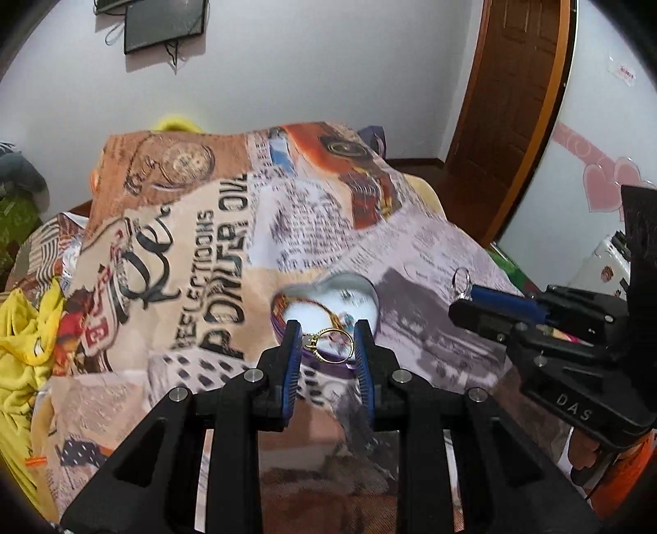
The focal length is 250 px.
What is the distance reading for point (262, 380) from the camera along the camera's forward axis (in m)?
0.074

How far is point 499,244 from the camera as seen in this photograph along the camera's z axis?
1126 millimetres

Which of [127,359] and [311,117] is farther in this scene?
[311,117]

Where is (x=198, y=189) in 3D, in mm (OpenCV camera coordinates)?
(-186, -107, 315)

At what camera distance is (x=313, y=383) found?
192 millimetres

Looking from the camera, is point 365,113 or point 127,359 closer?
point 127,359

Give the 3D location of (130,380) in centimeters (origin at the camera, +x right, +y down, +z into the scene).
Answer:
(-17.8, 10.4, 15.6)

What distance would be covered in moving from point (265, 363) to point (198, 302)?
0.173 m

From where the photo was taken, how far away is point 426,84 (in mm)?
1386

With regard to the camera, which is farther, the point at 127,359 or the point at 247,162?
the point at 247,162

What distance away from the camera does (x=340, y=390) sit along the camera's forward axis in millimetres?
188

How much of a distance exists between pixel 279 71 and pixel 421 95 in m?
1.059

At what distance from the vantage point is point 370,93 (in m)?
1.320

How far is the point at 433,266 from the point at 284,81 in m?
1.297

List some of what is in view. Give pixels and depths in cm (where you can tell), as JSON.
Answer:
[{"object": "silver ring", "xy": [460, 280]}, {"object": "newspaper-print blanket", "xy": [197, 255], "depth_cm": 27.2}, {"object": "purple heart-shaped tin", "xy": [356, 283], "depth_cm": 24.7}, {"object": "wooden door", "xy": [509, 102], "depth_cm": 114.7}, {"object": "thin gold ring", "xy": [336, 346]}]

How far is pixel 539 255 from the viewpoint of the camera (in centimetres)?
89.0

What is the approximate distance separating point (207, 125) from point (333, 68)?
30.06 inches

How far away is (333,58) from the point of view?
1.061 m
